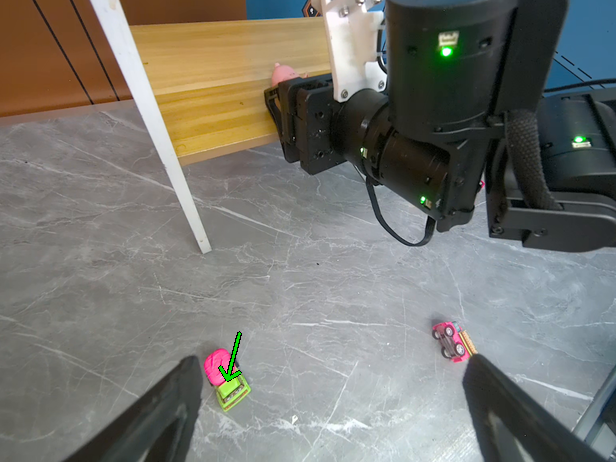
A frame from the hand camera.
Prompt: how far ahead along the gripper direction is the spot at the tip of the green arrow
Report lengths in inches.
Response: Something like 4.4 inches.

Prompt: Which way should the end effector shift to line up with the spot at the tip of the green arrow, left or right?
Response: Left, judging by the image.

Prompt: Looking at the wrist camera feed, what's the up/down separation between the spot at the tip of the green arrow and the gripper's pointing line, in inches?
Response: Shift 6.6 inches down to line up.

